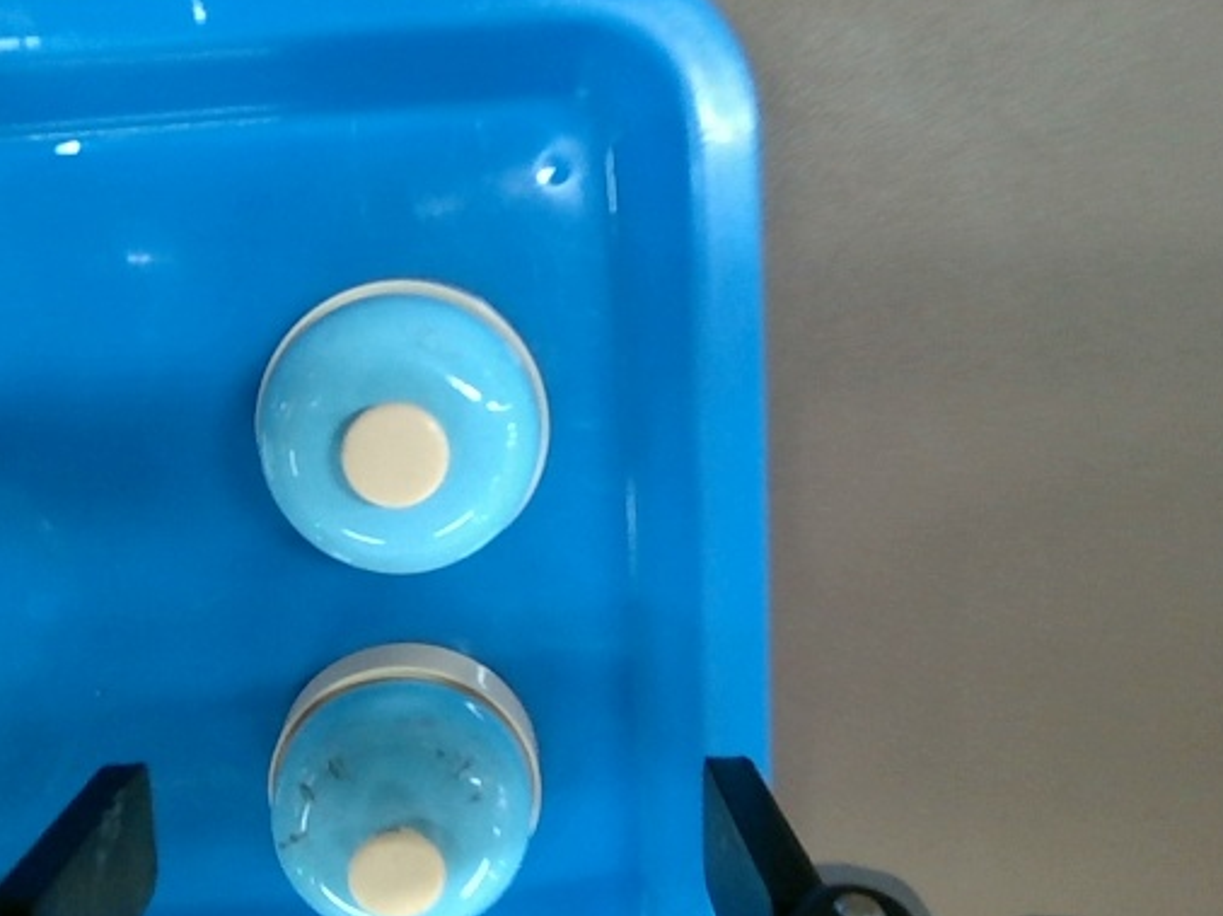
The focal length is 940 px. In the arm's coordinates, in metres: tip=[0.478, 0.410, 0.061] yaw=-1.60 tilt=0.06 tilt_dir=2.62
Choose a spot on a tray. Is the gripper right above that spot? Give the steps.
Tray: at (39, 213)
Going straight down, the gripper lands at: (446, 648)
Error right in the picture ≈ -0.089 m
Error up in the picture ≈ 0.102 m
Picture right, in the arm's axes = (cos(yaw), sin(yaw)) = (cos(-1.60), sin(-1.60)) = (-0.029, -1.000)
Picture up, in the arm's axes = (-sin(yaw), cos(yaw)) = (1.000, -0.029)
Move = error right * picture right + error up * picture up = -0.089 * (-0.029, -1.000) + 0.102 * (1.000, -0.029) = (0.105, 0.086) m
Target = tip + move = (0.478, 0.410) + (0.105, 0.086) = (0.583, 0.496) m
Distance to move = sqrt(0.105^2 + 0.086^2) = 0.136 m
Lined up (within 0.02 m)? 0.136 >= 0.02, so no
